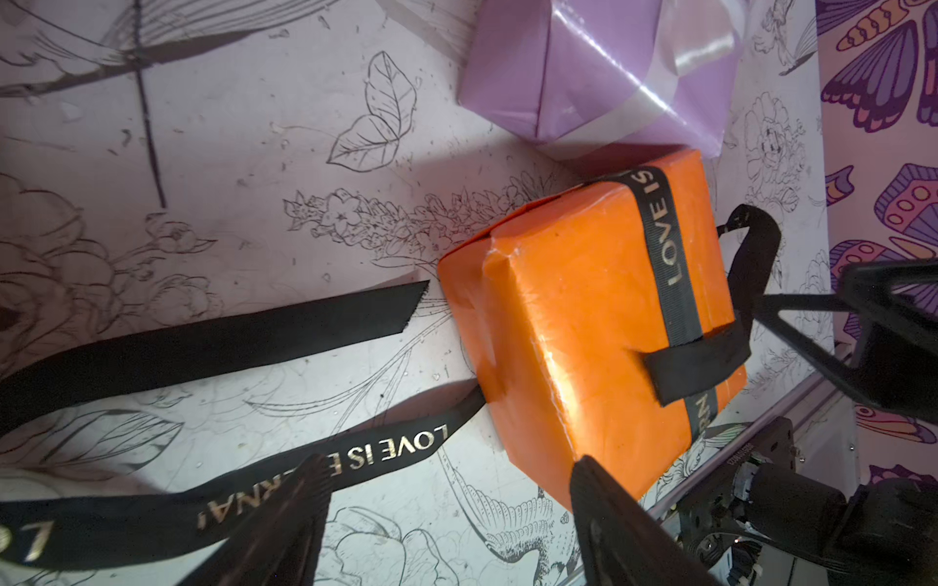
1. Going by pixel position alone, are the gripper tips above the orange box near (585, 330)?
no
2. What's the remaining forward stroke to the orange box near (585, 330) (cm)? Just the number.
5.4
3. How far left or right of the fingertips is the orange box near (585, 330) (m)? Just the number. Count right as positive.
0.056
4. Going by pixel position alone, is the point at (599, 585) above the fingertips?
no
